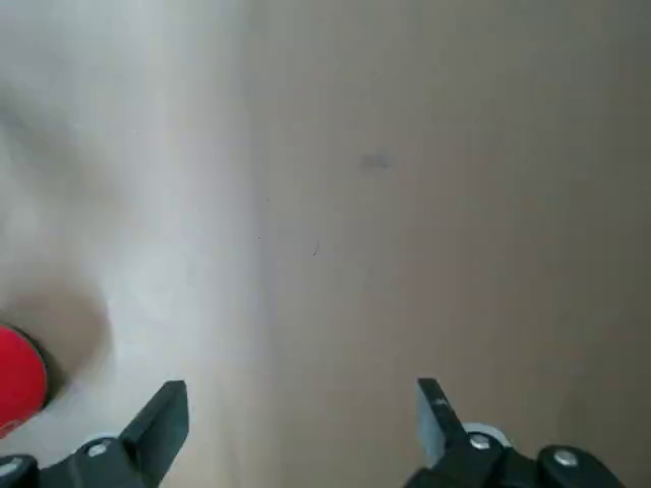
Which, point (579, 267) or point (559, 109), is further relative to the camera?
point (579, 267)

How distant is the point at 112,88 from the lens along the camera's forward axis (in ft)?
1.81

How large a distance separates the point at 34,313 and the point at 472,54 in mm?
756

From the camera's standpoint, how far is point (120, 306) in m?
0.61

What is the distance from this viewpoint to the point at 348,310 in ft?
1.91

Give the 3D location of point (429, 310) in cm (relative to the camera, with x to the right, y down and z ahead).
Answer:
(15.0, 9.5, 57.3)

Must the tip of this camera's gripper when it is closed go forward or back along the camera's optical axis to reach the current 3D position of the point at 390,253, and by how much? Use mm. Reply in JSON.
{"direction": "forward", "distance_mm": 407}

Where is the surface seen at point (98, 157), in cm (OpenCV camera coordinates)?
(-33.4, -13.0, 57.0)

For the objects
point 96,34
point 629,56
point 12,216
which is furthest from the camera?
point 12,216

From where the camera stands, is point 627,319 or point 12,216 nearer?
point 627,319

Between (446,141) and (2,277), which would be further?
(2,277)

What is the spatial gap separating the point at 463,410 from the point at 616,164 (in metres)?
0.41

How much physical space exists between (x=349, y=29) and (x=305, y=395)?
1.743 feet

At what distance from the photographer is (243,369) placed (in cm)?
61.2

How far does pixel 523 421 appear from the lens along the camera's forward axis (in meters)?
0.59

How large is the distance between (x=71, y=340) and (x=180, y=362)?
0.596 feet

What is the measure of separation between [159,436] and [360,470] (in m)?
0.60

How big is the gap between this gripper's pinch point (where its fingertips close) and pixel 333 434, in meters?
0.53

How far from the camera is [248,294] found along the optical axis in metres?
0.59

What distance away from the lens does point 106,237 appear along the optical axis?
591 mm

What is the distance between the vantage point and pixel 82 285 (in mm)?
608

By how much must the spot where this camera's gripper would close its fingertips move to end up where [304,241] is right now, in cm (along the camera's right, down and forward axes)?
(-2.3, -6.1, 41.4)

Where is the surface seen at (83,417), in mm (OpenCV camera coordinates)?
(-405, 286, 650)

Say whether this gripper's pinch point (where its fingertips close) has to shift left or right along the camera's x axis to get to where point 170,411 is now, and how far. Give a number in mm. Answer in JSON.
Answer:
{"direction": "left", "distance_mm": 42}

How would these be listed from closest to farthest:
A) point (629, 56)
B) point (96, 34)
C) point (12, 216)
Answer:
point (629, 56)
point (96, 34)
point (12, 216)

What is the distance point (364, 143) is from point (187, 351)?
0.41m

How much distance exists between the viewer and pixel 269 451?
2.082ft
